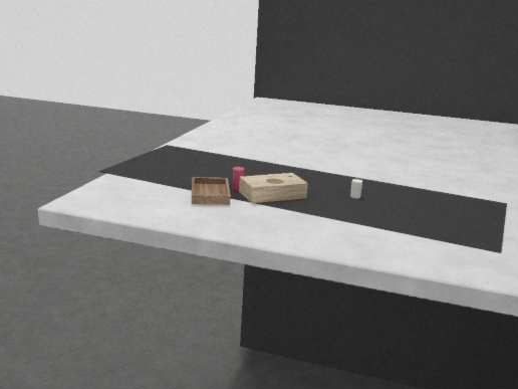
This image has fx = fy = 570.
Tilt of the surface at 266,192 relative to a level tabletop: 90°
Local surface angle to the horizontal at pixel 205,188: 1°
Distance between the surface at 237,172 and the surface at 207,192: 6.1 cm
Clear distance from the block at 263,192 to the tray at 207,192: 1.8 cm
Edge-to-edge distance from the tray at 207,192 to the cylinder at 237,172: 0.7 cm
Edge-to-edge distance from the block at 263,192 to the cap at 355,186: 7.5 cm
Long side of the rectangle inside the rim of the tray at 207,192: 8.3 cm
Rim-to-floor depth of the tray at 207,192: 1.0 cm
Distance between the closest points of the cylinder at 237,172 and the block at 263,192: 0.6 cm
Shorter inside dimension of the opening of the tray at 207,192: 5.1 cm
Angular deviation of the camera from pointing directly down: 71°
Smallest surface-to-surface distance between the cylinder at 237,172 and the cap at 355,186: 17.4 cm
